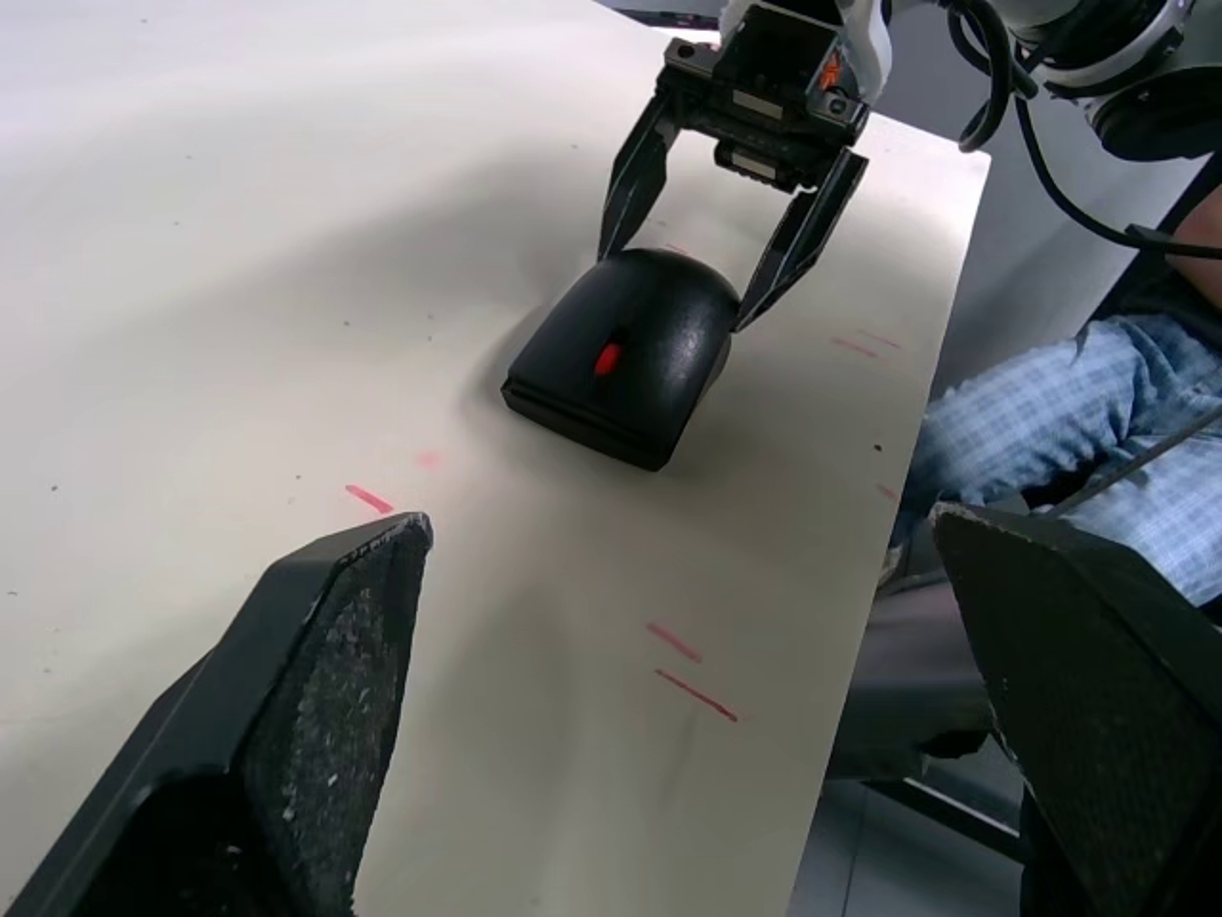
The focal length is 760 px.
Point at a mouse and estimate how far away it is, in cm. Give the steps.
Location: (621, 362)
Opposite edges: (555, 306), (703, 391)
Apparent size = √((703 - 555)² + (391 - 306)²) = 171 px
Real size ≈ 5.8 cm
Depth = focal length · real size / apparent size = 760 · 5.8 / 171 = 25.8 cm
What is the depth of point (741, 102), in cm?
25.8
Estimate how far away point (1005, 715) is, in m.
0.087
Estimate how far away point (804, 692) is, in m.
0.184
